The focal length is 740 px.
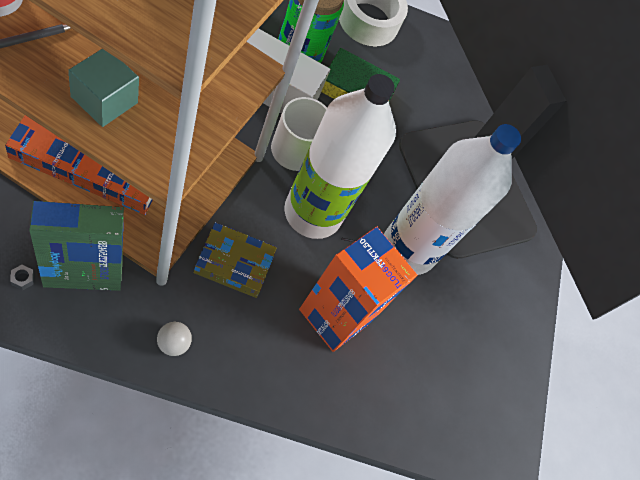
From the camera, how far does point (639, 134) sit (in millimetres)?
819

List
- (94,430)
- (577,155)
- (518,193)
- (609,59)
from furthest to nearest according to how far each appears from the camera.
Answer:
(94,430) > (518,193) > (577,155) > (609,59)

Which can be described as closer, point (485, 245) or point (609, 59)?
point (609, 59)

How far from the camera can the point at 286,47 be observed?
1.102m

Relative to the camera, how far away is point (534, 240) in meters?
1.160

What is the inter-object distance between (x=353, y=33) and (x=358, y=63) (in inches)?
3.31

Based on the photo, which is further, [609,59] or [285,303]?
[285,303]

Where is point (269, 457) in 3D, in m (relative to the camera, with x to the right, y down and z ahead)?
(-0.103, 0.444, 1.520)

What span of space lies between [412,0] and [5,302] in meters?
1.586

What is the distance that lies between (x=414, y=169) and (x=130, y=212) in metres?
0.432

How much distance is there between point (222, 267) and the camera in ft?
3.237

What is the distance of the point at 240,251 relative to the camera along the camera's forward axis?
1002 mm

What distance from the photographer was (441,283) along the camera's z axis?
1088 mm

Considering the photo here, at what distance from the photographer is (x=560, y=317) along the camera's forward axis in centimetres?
182.9

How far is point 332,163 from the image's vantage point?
2.924 feet

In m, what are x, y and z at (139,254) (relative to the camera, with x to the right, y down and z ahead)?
(-0.238, 0.019, 0.981)

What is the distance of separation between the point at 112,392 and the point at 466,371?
2.563 feet
